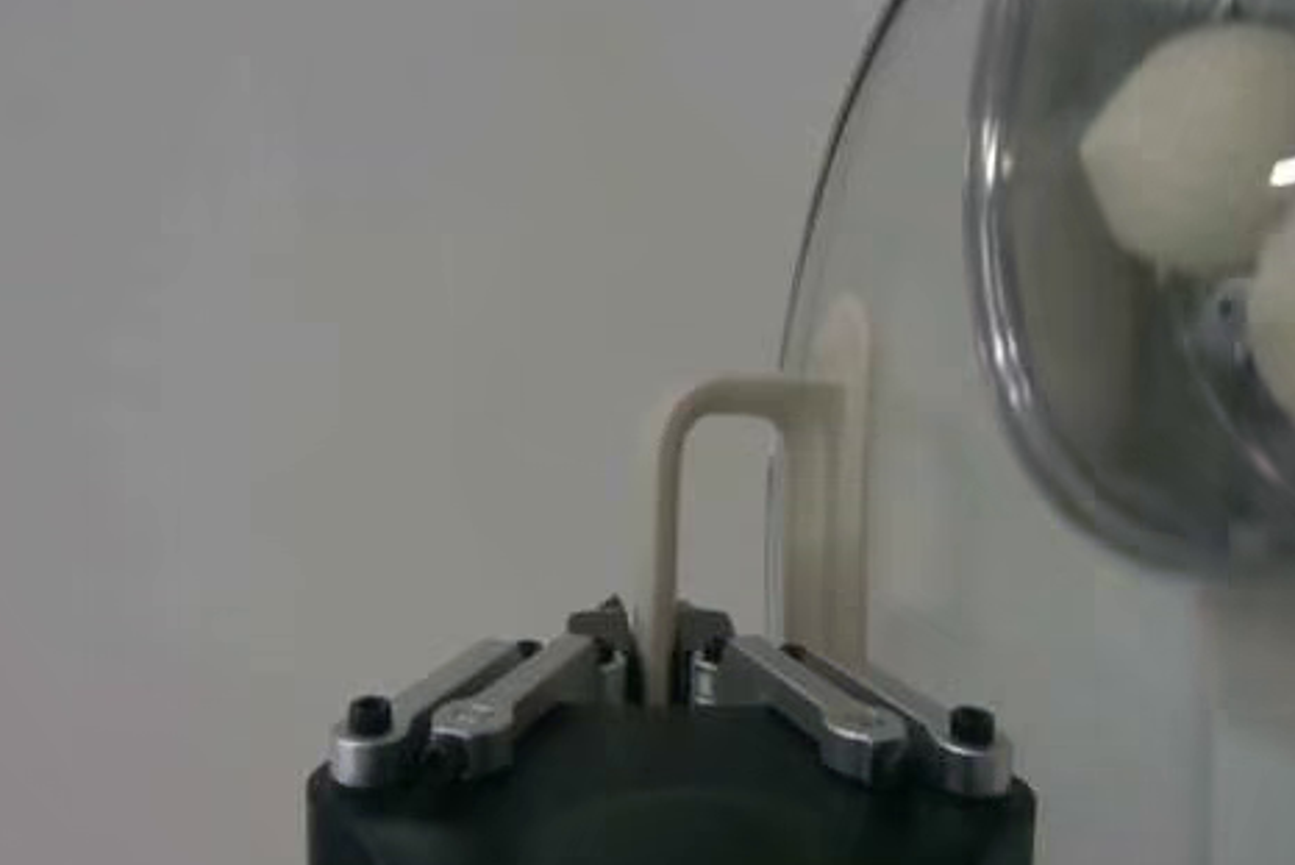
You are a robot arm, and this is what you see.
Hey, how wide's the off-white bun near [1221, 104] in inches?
2.1 inches
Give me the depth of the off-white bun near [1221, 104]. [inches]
10.9 inches
